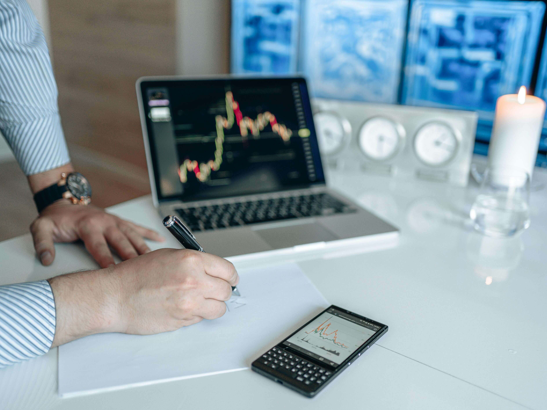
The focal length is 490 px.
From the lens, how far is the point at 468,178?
1.33 metres

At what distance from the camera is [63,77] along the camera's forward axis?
123 inches

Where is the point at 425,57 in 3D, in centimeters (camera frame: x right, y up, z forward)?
(51, 49, 162)

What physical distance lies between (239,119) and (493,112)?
850mm

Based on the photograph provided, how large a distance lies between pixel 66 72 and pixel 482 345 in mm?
3084

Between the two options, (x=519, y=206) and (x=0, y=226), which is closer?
(x=519, y=206)

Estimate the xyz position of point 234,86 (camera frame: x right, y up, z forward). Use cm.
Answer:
(-9, 28, 114)

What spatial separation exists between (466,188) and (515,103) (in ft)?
0.79

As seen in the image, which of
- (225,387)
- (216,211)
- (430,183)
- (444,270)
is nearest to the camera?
(225,387)

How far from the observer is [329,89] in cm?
193

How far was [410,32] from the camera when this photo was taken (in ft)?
5.37

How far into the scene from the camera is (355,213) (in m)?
1.03

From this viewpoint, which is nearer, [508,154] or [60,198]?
[60,198]

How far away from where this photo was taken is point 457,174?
1279 mm

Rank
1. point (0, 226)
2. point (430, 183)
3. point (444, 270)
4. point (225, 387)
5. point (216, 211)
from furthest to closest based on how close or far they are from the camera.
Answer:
point (0, 226) > point (430, 183) > point (216, 211) > point (444, 270) > point (225, 387)

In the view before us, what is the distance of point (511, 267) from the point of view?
861 millimetres

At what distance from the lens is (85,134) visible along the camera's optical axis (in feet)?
10.1

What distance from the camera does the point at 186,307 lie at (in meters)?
0.63

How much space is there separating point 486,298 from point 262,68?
60.8 inches

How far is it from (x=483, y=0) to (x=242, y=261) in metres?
1.18

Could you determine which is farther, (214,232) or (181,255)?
(214,232)

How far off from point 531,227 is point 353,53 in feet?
3.32

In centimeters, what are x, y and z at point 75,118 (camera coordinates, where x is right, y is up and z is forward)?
(-128, 56, 314)
